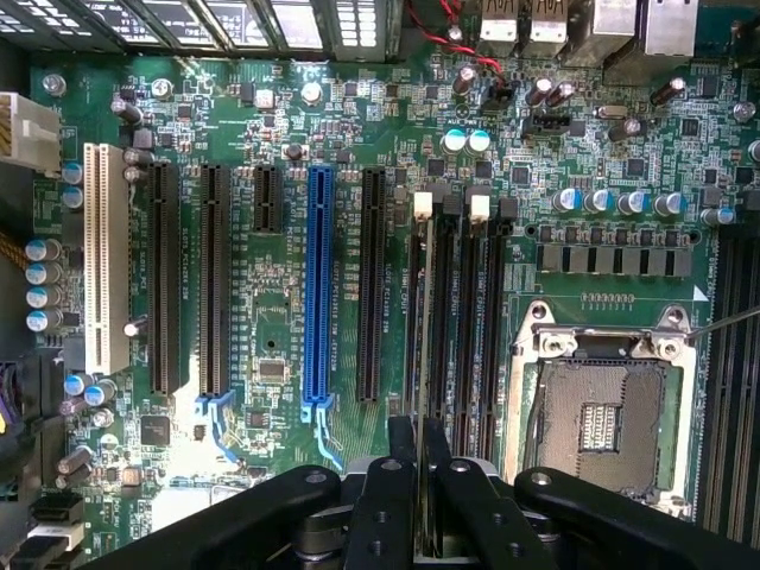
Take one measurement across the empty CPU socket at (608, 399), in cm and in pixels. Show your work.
Real span ≈ 7.6 cm
Edge pixels: (509, 390), (691, 407)
Span in pixels = √((691 - 509)² + (407 - 390)²) = 183 px
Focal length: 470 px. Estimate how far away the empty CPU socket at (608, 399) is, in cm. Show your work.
Depth = focal length · real span / span in pixels = 470 · 7.6 / 183 = 19.5 cm
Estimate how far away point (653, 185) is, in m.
0.184
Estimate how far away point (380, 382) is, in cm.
19.0
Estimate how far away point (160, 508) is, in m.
0.188
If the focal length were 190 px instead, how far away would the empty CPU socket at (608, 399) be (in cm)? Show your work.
Depth = focal length · real span / span in pixels = 190 · 7.6 / 183 = 7.9 cm
